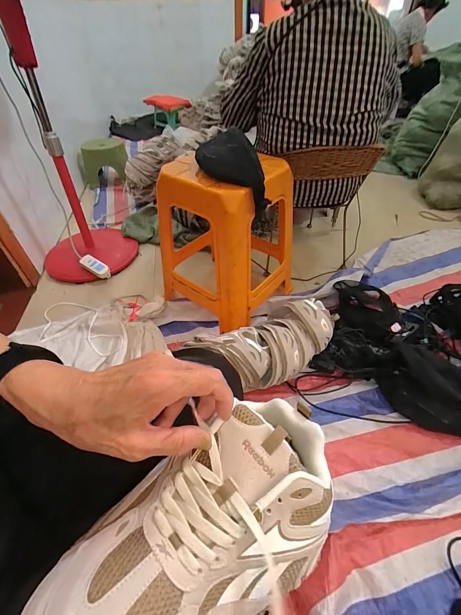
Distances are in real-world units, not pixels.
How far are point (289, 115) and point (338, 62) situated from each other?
6.59 inches

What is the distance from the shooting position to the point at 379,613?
1.609ft

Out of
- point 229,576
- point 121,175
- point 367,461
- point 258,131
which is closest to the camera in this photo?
point 229,576

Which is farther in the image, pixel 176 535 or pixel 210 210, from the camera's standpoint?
pixel 210 210

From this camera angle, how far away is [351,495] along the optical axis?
626mm

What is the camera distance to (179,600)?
0.647ft

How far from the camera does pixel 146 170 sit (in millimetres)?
1384

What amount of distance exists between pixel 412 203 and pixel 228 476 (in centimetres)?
195.3

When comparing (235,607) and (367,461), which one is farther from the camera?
(367,461)

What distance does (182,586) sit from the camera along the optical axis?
0.200 meters

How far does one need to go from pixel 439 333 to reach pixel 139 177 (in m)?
1.419

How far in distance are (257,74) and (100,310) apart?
0.887 meters

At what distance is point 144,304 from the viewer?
1.051 metres

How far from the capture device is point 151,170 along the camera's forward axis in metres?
1.399

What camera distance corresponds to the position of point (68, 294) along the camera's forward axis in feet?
3.567

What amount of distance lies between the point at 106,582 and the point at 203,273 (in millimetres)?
1101

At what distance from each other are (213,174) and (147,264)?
62.2cm

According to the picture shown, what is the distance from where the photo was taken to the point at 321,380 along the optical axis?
82.1 cm

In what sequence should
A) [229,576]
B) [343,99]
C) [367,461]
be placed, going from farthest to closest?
[343,99]
[367,461]
[229,576]

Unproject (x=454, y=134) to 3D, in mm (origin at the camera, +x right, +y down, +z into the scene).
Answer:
(1181, -912, 1485)

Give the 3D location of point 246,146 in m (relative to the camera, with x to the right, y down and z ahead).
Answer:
(0.039, -0.387, 0.677)

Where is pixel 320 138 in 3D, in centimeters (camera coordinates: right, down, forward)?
(26.0, -49.0, 81.7)
